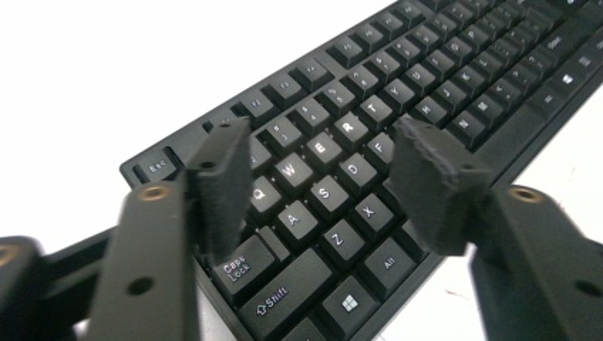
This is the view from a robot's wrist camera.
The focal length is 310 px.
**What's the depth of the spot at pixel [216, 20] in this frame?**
21.6 cm

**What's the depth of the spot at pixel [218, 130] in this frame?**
10.2 cm

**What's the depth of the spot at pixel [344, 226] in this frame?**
13.4 cm

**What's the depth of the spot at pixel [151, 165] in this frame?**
14.0 cm

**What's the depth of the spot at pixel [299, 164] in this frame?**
14.4 cm

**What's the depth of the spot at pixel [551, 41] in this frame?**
19.8 cm

